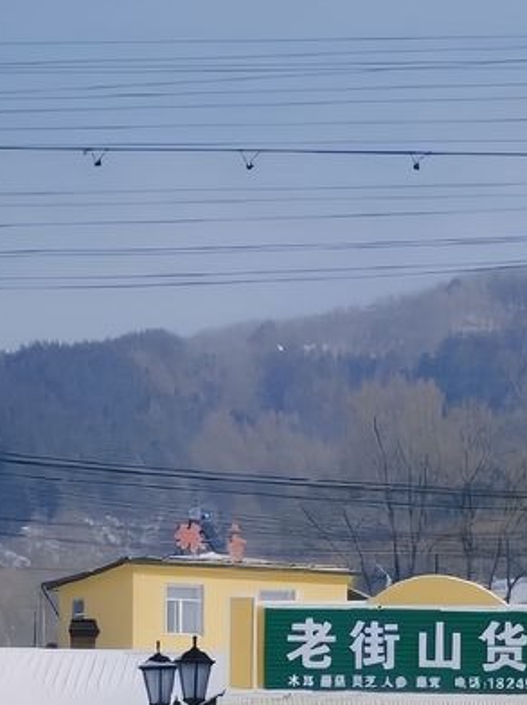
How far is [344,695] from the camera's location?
116 ft

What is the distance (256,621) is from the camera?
35.5 m

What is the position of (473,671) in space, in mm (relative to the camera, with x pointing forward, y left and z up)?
(35617, -3894, -5909)

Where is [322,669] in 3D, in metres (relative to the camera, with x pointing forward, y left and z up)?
(35.47, -1.09, -5.84)

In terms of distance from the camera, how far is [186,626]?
52342 millimetres

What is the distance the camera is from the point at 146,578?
5190cm

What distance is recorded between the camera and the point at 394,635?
35835mm

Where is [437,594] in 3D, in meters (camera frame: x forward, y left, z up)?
(36.07, -3.26, -4.52)

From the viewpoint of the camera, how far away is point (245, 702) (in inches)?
1380

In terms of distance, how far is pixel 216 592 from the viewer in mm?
52868

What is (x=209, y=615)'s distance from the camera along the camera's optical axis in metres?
52.4

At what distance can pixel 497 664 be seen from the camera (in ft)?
117
